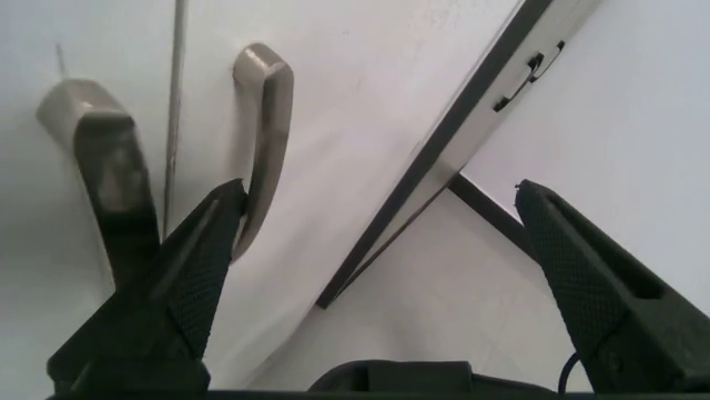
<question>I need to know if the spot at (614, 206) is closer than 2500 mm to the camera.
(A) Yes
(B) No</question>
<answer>(A)</answer>
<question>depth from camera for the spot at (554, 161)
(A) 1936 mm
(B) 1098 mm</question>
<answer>(B)</answer>
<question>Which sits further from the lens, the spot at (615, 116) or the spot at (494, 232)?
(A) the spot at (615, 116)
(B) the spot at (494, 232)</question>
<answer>(B)</answer>
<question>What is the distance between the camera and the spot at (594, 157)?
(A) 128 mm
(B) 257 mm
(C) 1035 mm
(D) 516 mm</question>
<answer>(C)</answer>
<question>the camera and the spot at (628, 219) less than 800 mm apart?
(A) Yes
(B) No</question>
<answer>(B)</answer>
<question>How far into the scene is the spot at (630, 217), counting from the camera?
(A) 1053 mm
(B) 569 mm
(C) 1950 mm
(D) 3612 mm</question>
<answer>(A)</answer>
